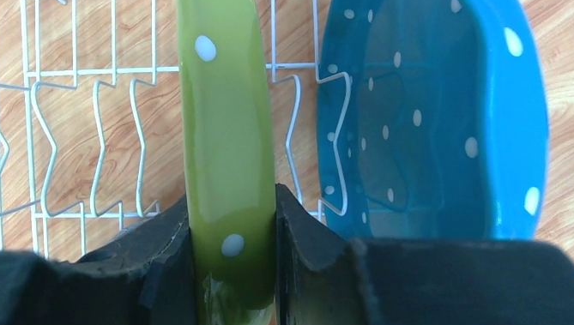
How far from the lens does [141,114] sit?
0.953 feet

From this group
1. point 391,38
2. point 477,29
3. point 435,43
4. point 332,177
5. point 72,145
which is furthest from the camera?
point 72,145

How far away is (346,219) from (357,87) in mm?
87

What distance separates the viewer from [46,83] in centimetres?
28.3

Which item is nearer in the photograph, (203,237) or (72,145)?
(203,237)

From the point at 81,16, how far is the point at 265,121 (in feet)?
0.867

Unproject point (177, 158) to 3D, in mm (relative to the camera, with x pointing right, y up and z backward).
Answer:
(-90, 4, -294)

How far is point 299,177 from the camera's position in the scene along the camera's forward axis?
0.298 meters

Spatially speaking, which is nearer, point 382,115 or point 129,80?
point 382,115

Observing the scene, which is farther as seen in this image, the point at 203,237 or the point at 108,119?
the point at 108,119

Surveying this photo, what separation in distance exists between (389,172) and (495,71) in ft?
0.337

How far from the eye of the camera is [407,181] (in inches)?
6.77

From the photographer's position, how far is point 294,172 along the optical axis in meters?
0.293

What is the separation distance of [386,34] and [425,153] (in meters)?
0.072

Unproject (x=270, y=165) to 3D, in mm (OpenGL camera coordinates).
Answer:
(-5, -1, -105)

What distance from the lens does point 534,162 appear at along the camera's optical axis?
101 mm

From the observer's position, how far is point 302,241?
87 millimetres

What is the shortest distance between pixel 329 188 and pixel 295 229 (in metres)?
0.180

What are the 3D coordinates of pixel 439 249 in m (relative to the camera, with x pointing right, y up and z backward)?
(0.014, -0.008, -0.036)

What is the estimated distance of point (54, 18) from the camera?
282 millimetres

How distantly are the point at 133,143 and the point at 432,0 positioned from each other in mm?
241

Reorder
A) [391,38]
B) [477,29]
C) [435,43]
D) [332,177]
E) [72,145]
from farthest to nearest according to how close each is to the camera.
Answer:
[72,145] → [332,177] → [391,38] → [435,43] → [477,29]

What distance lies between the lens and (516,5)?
0.345ft
